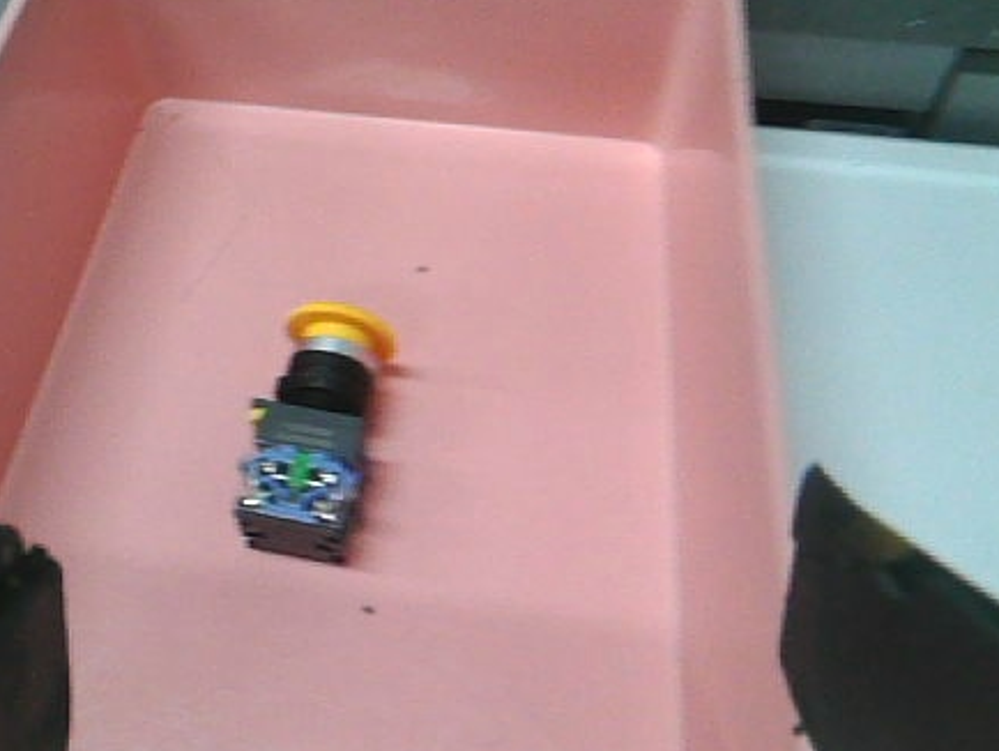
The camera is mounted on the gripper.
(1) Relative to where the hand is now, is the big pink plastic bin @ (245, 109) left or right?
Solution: Left
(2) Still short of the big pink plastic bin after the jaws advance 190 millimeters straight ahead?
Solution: Yes
